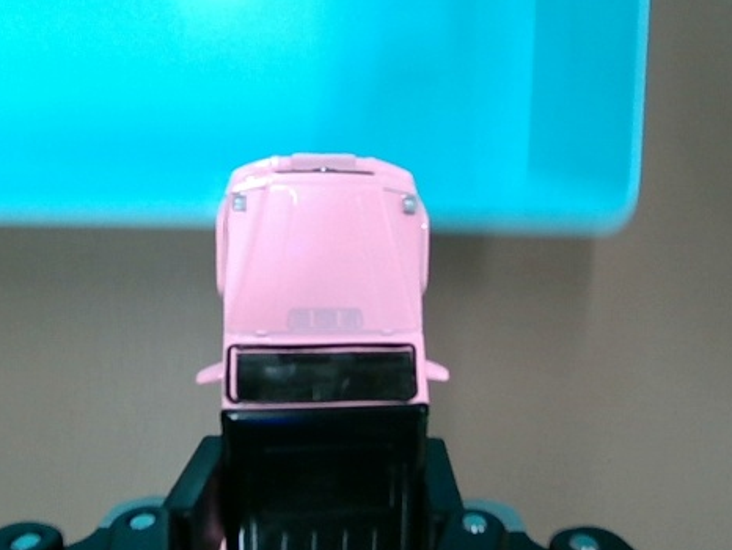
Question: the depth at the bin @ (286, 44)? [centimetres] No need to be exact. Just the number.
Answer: 30

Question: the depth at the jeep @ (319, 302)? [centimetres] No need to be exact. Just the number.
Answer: 13

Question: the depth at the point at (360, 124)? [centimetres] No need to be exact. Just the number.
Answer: 31

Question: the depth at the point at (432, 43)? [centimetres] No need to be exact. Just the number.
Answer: 30

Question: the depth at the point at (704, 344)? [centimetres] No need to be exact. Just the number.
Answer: 33

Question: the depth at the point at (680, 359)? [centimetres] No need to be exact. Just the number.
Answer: 33

